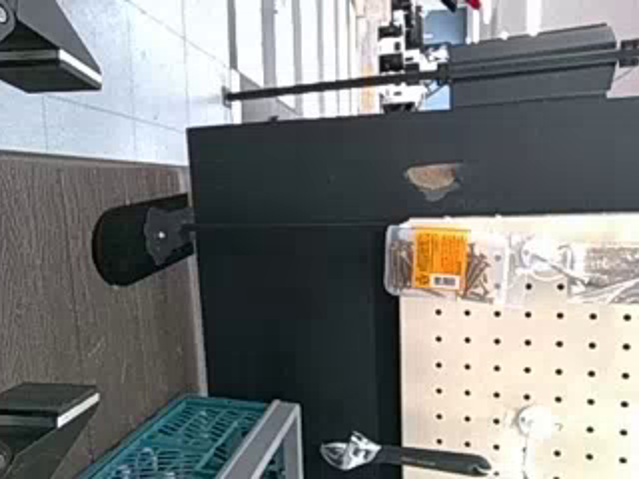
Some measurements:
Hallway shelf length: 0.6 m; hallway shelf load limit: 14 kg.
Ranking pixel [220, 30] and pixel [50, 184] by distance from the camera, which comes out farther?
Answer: Pixel [220, 30] is more distant.
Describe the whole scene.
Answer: A dark tabletop holds a cream pegboard, a clear box of screws with an orange label, and a tool with a black handle. A teal plastic basket sits near the bottom edge, and the floor beyond is part brown wood-look and part pale tile. The black gripper fingers show at the left edge.
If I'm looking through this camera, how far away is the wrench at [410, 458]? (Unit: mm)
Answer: 391 mm, roughly.
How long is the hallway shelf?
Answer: The hallway shelf is 0.6 m long.
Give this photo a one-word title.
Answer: Workshop
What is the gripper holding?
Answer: The gripper isn't holding anything.
